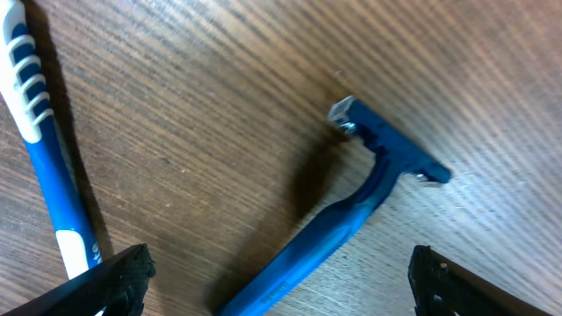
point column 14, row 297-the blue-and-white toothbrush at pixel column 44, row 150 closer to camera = the blue-and-white toothbrush at pixel column 44, row 150
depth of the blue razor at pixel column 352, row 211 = 0.083 m
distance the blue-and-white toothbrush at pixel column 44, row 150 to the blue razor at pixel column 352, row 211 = 0.089 m
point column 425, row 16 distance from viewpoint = 0.079 m
